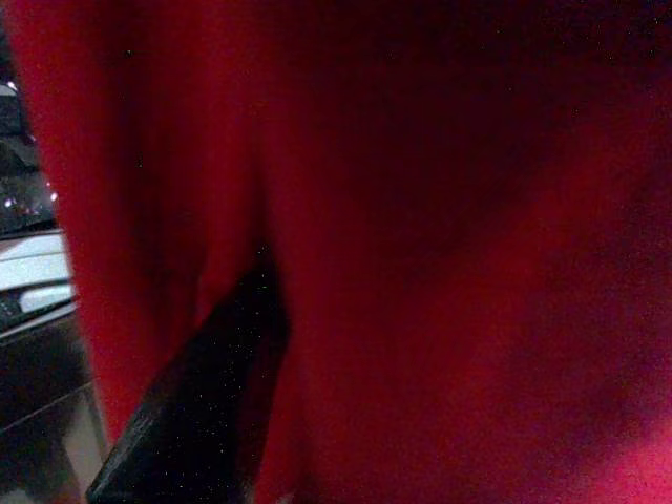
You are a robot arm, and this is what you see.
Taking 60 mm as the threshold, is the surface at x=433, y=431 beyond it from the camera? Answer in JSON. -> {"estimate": true}
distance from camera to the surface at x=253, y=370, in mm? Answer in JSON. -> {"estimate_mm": 66}
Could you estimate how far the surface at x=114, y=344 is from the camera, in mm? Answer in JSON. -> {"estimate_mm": 87}
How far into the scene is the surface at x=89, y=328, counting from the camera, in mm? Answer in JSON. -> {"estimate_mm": 85}
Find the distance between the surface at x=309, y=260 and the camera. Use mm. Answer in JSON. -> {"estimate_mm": 70}
